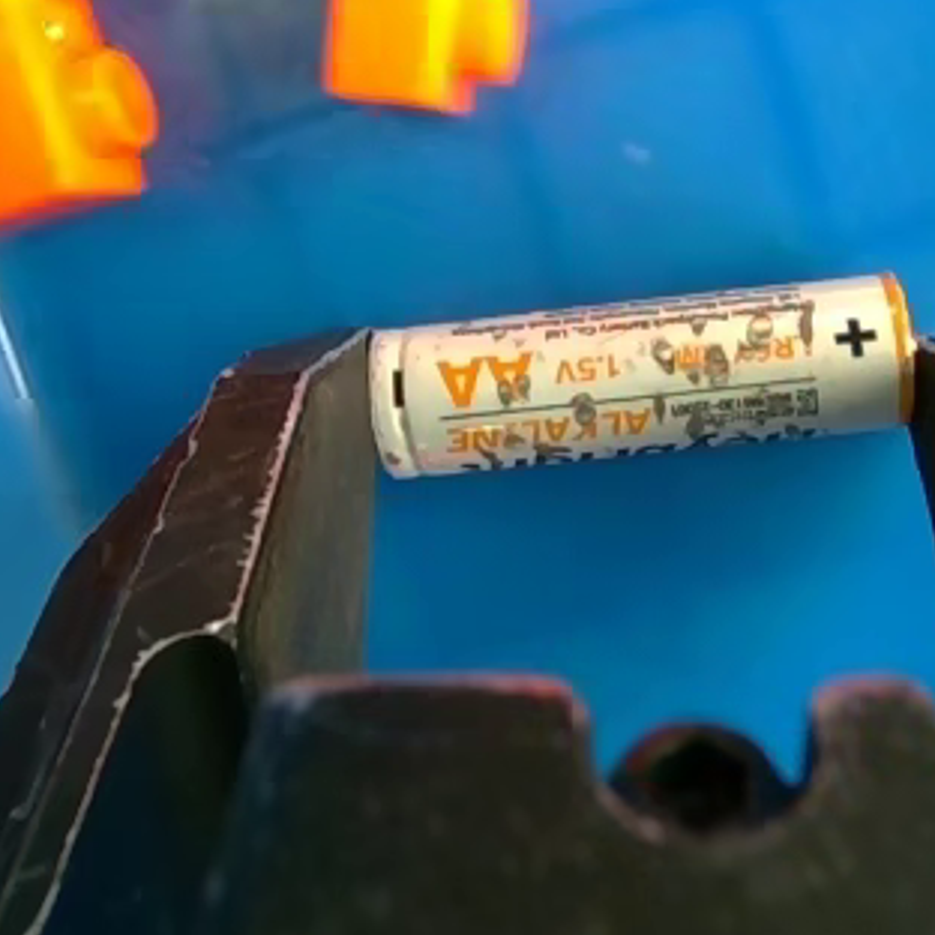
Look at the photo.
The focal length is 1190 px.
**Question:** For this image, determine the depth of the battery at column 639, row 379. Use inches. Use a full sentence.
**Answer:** The battery at column 639, row 379 sits 4.1 inches from the camera.

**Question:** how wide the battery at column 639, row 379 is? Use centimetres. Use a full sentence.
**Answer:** From the image, the width of the battery at column 639, row 379 is estimated at 1.3 centimetres.

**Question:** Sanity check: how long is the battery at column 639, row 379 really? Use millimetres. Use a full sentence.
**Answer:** The real-world length of the battery at column 639, row 379 comes to approximately 49 millimetres.

